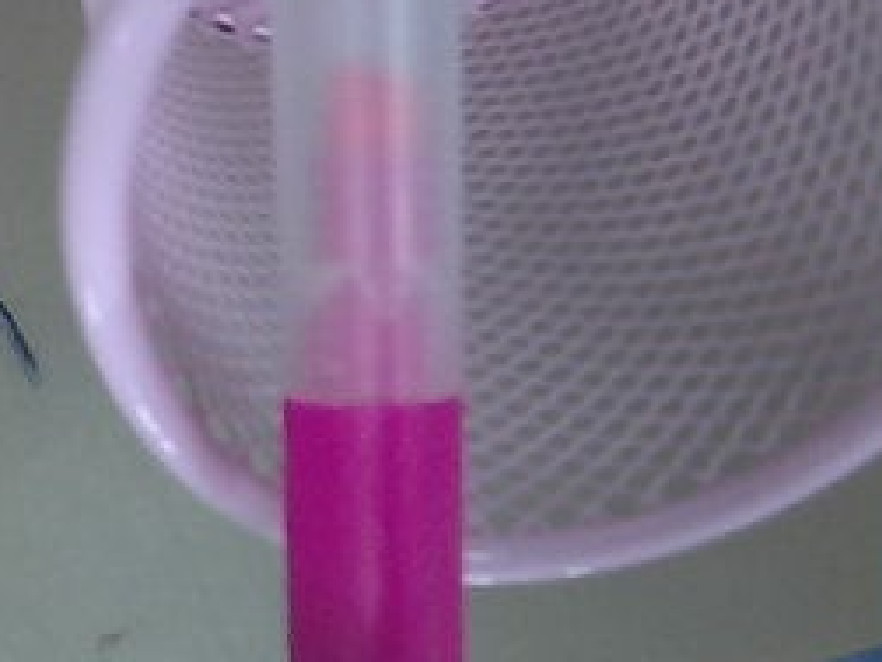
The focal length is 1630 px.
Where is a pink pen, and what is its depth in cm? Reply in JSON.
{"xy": [369, 12], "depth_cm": 12.6}
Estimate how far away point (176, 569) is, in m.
0.300
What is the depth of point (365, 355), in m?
0.129
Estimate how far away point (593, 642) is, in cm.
33.7
